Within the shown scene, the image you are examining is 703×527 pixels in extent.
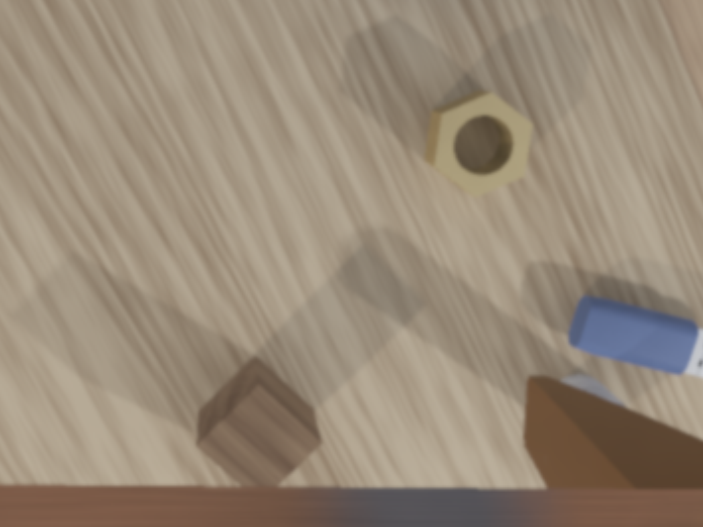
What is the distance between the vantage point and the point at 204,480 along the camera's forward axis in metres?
0.290

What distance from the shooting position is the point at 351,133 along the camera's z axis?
0.272m

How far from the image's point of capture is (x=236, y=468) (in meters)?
0.264

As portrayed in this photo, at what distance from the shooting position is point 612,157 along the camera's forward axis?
0.932 ft

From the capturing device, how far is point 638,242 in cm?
29.2

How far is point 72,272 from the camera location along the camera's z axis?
26.9cm

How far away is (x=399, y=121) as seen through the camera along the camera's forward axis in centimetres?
27.3
